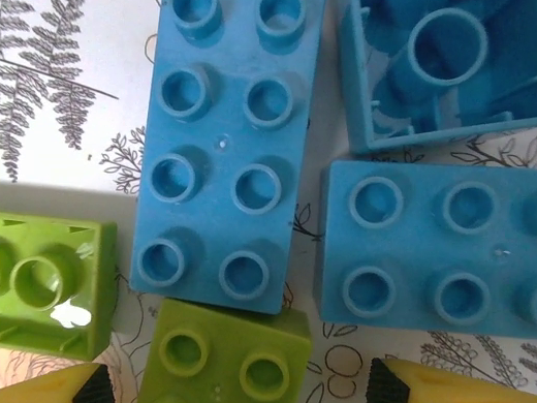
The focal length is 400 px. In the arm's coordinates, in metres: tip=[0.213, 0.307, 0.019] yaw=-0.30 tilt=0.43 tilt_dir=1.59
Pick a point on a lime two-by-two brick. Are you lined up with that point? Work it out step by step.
Lime two-by-two brick: pixel (223, 393)
Where the gripper would land: (240, 379)
Gap right in the image ≈ -0.002 m
Gap up in the image ≈ 0.002 m
Image right, in the arm's axes = (cos(yaw), sin(yaw)) = (cos(-0.30), sin(-0.30)) = (0.955, -0.296)
Image up, in the arm's axes = (-sin(yaw), cos(yaw)) = (0.296, 0.955)
Move = gap right × image right + gap up × image up = -0.002 × (0.955, -0.296) + 0.002 × (0.296, 0.955) = (-0.001, 0.003) m
New position = tip + move = (0.213, 0.307) + (-0.001, 0.003) = (0.212, 0.310) m
Length of the move = √((-0.001)² + 0.003²) = 0.003 m
Lined up (within 0.02 m)? 0.003 < 0.02, so yes
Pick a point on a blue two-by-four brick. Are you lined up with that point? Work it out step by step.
Blue two-by-four brick: pixel (227, 145)
Where the gripper would land: (240, 379)
Gap right in the image ≈ 0.000 m
Gap up in the image ≈ 0.051 m
Image right, in the arm's axes = (cos(yaw), sin(yaw)) = (cos(-0.30), sin(-0.30)) = (0.955, -0.296)
Image up, in the arm's axes = (-sin(yaw), cos(yaw)) = (0.296, 0.955)
Move = gap right × image right + gap up × image up = 0.000 × (0.955, -0.296) + 0.051 × (0.296, 0.955) = (0.015, 0.049) m
New position = tip + move = (0.213, 0.307) + (0.015, 0.049) = (0.228, 0.356) m
Length of the move = √(0.015² + 0.049²) = 0.051 m
Lined up (within 0.02 m)? 0.051 ≥ 0.02, so no
